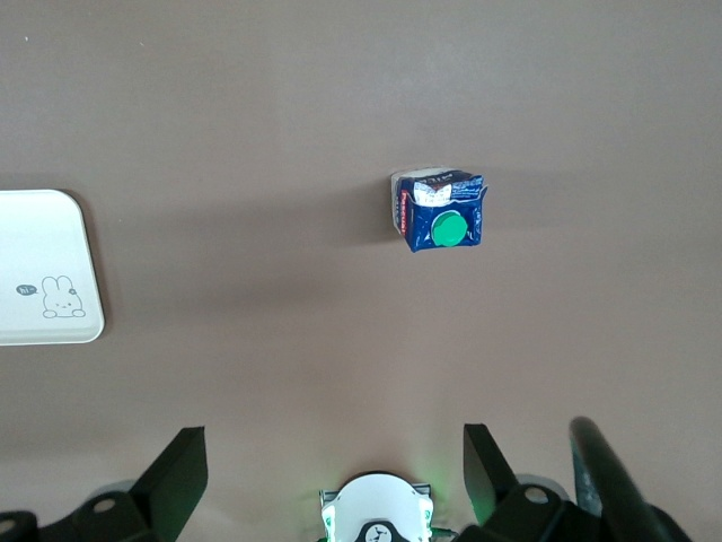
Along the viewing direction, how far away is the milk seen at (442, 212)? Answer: 39.5 centimetres or so.
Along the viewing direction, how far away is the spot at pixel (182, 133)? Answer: 55.9 centimetres or so.
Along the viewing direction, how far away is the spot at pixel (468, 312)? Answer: 64.3 centimetres or so.
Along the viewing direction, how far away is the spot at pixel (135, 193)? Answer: 58.0 centimetres or so.
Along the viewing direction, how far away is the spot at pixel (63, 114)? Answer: 54.9 centimetres or so.
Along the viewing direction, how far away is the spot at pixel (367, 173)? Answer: 58.0 centimetres or so.
